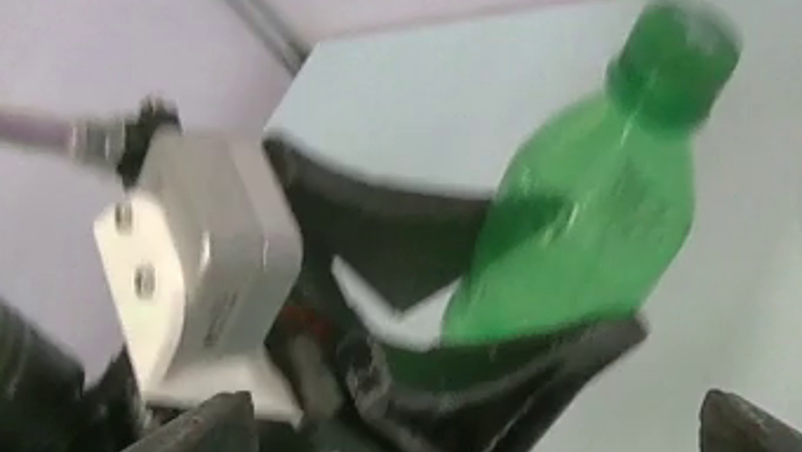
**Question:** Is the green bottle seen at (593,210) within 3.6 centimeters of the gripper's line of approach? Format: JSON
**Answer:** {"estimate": false}

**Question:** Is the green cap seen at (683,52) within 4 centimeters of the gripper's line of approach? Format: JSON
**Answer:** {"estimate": false}

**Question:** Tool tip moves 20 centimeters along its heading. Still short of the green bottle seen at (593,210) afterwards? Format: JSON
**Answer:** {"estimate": false}

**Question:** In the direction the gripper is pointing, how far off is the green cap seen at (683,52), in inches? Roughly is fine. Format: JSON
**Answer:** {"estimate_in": 5}

